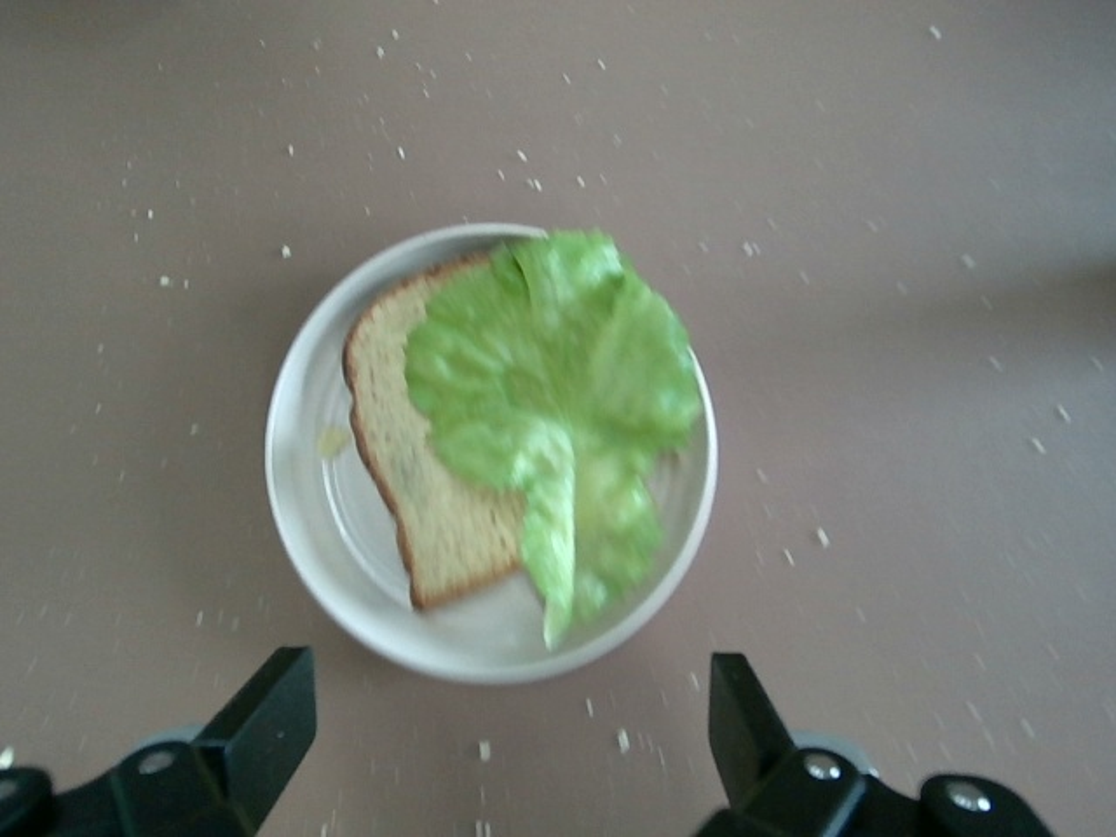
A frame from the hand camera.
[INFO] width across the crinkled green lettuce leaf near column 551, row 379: 4.3 in
